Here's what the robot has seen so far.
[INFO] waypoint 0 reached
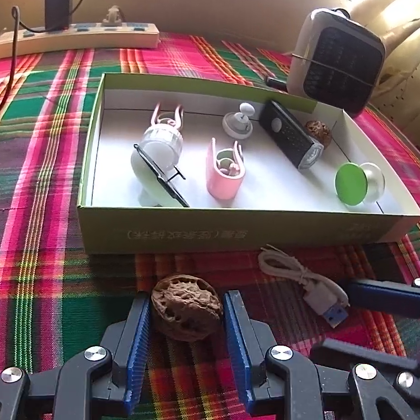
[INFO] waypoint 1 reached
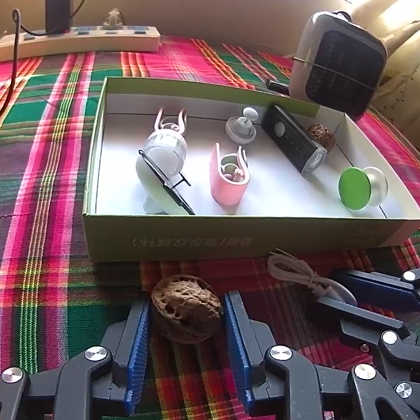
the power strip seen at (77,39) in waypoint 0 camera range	31.0 cm
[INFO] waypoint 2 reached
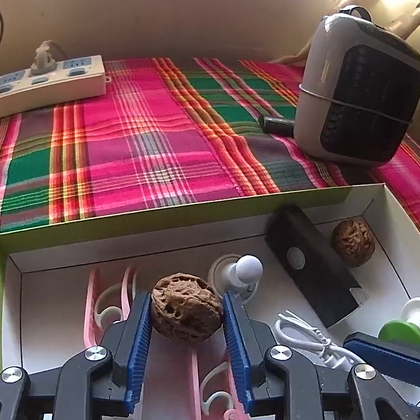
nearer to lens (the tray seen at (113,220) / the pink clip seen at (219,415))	The pink clip
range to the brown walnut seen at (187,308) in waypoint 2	10.3 cm
